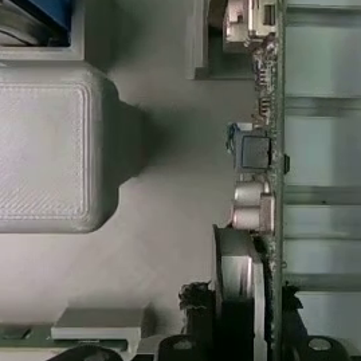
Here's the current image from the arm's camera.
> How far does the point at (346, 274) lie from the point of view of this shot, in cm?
roughly 23.8 centimeters
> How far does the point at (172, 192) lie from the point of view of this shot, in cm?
roughly 23.1 centimeters
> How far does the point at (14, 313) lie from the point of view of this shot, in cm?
roughly 23.8 centimeters
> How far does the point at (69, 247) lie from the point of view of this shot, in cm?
roughly 23.5 centimeters
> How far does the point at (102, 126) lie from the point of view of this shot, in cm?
roughly 9.1 centimeters
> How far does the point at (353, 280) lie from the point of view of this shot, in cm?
roughly 23.8 centimeters
